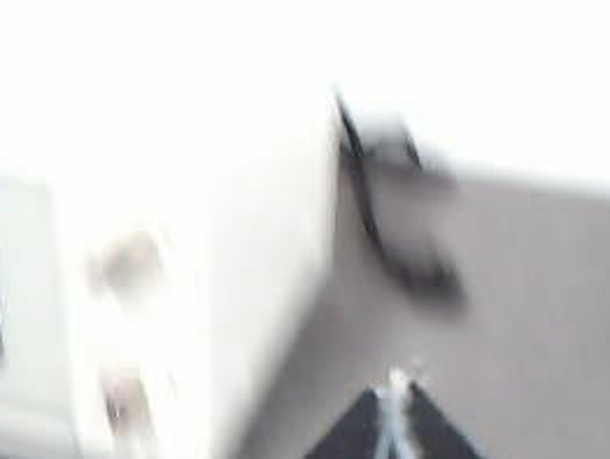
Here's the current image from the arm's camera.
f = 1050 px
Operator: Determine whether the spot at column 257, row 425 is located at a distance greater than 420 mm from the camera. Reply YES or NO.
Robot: YES
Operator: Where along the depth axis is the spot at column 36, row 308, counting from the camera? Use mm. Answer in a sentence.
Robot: Looking through the camera, the spot at column 36, row 308 is about 470 mm away.
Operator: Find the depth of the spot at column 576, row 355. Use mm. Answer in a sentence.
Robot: The distance between the lens and the spot at column 576, row 355 is 615 mm.
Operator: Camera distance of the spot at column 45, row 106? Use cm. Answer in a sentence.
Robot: The depth of the spot at column 45, row 106 is 41.7 cm.
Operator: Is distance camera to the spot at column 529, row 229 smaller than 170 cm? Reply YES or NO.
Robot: YES
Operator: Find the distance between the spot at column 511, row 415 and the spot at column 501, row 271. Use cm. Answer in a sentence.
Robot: As the crow flies, the spot at column 511, row 415 to the spot at column 501, row 271 is 13.7 cm.
